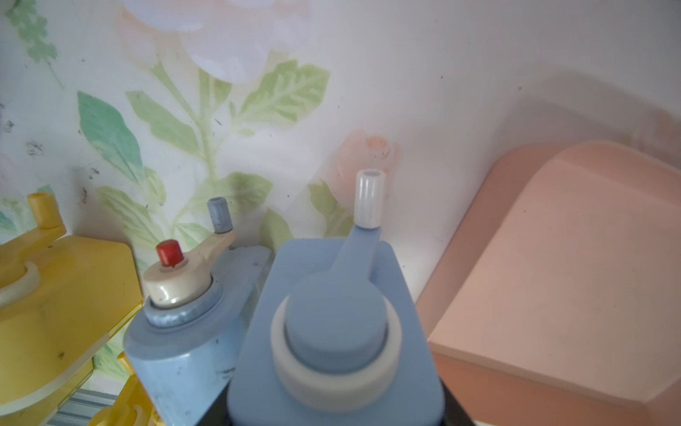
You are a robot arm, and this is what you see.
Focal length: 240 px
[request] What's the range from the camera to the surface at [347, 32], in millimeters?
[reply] 125 millimeters
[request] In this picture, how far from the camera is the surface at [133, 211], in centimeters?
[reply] 17 centimeters
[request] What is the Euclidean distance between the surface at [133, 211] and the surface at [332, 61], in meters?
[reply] 0.17 meters
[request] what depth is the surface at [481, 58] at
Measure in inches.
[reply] 5 inches
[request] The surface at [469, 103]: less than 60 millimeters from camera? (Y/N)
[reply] N
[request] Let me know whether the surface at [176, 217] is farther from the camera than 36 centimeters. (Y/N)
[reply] N
